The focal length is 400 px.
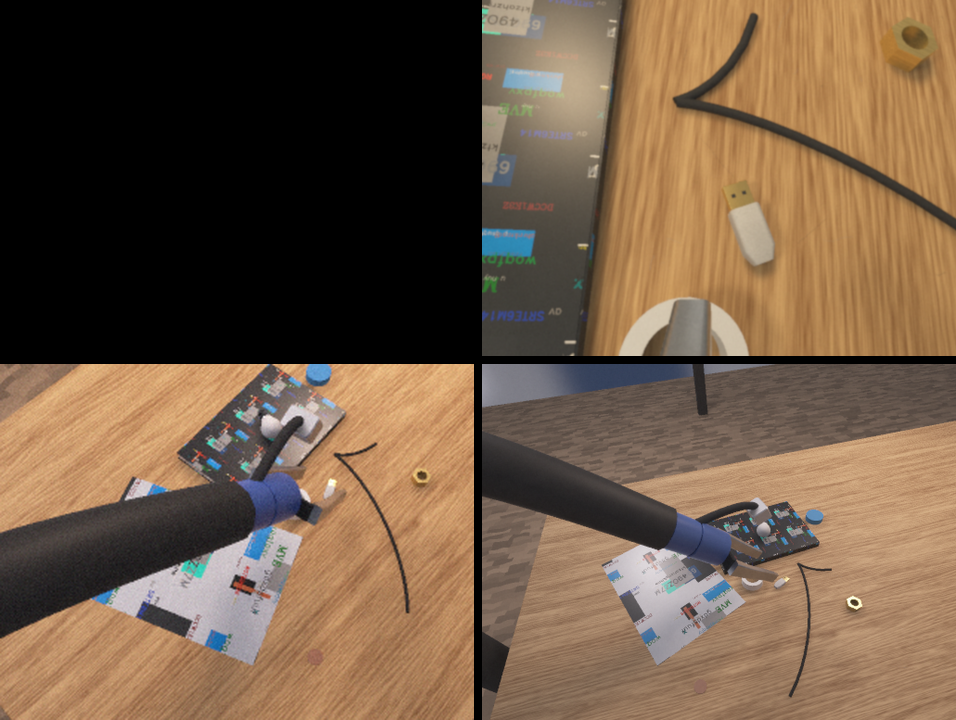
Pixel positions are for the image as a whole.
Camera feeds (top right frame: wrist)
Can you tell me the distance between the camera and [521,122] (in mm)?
169

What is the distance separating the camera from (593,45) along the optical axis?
18.6 cm

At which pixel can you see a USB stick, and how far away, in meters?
[748, 224], 0.176 meters

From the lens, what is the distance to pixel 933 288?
190 mm

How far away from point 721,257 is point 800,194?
0.163 feet

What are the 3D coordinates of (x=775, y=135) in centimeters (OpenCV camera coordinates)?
(2.9, -2.2, 20.4)

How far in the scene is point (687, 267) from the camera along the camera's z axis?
0.577ft

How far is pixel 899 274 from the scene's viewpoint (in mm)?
190

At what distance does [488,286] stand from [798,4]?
214 millimetres

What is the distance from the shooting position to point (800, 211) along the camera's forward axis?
193 mm

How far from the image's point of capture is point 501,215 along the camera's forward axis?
6.12 inches

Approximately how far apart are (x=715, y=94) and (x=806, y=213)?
0.076m

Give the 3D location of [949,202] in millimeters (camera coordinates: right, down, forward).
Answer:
(120, 13, 207)

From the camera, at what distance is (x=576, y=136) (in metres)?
0.170

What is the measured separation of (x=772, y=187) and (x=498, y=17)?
15.2 centimetres

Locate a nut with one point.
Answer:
(914, 39)
